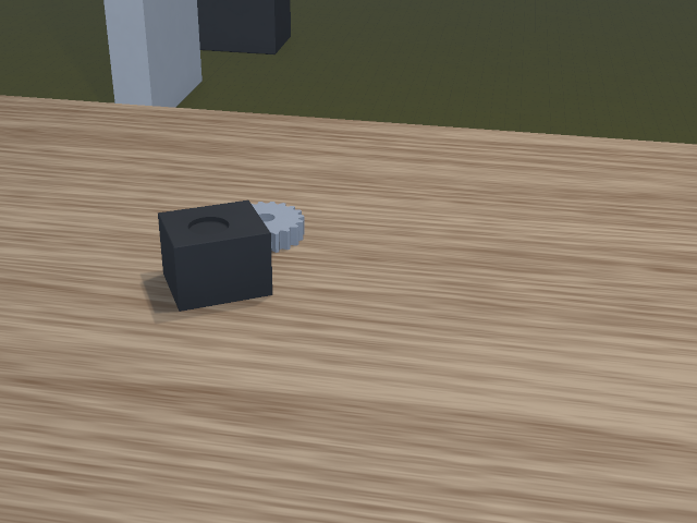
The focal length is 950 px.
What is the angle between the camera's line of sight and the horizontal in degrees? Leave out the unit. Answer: 28
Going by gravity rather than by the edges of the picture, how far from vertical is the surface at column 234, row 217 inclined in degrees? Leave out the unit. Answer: 90
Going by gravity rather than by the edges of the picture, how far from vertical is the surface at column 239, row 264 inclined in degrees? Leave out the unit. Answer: 0
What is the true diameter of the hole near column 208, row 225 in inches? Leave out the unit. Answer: 1.0
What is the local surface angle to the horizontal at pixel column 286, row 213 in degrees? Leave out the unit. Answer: 0
